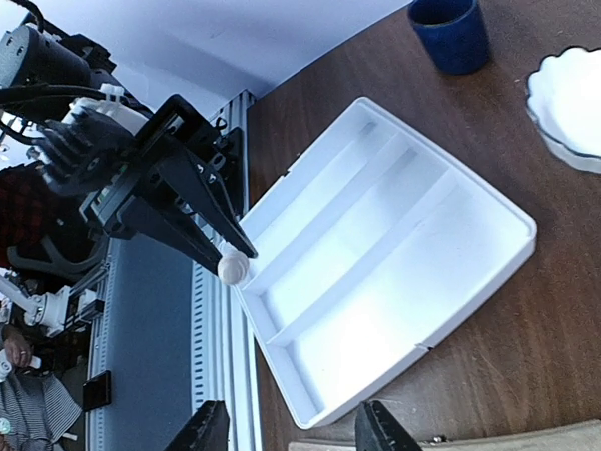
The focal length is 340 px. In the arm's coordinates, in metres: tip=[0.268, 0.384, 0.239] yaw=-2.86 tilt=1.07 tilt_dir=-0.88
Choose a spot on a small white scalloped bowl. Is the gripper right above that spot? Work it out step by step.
Small white scalloped bowl: at (564, 90)
Spot straight below the gripper: (445, 403)
Offset right in the picture: about 0.214 m
Offset up in the picture: about 0.254 m
Picture right, in the arm's axes = (cos(yaw), sin(yaw)) = (cos(-2.86), sin(-2.86)) = (-0.961, -0.278)
Picture up, in the arm's axes = (-sin(yaw), cos(yaw)) = (0.278, -0.961)
Move = offset right * picture right + offset up * picture up = 0.214 * (-0.961, -0.278) + 0.254 * (0.278, -0.961) = (-0.135, -0.304) m
Target = tip + move = (0.268, 0.384) + (-0.135, -0.304) = (0.133, 0.080) m
Length of the move = sqrt((-0.135)^2 + (-0.304)^2) = 0.333 m
Lined up (within 0.02 m)? 0.333 >= 0.02, so no
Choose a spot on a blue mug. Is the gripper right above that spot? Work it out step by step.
Blue mug: at (448, 27)
Spot straight below the gripper: (445, 403)
Offset right in the picture: about 0.124 m
Offset up in the picture: about 0.338 m
Picture right, in the arm's axes = (cos(yaw), sin(yaw)) = (cos(-2.86), sin(-2.86)) = (-0.961, -0.278)
Picture up, in the arm's axes = (-sin(yaw), cos(yaw)) = (0.278, -0.961)
Move = offset right * picture right + offset up * picture up = 0.124 * (-0.961, -0.278) + 0.338 * (0.278, -0.961) = (-0.025, -0.359) m
Target = tip + move = (0.268, 0.384) + (-0.025, -0.359) = (0.243, 0.025) m
Length of the move = sqrt((-0.025)^2 + (-0.359)^2) = 0.360 m
Lined up (within 0.02 m)? 0.360 >= 0.02, so no
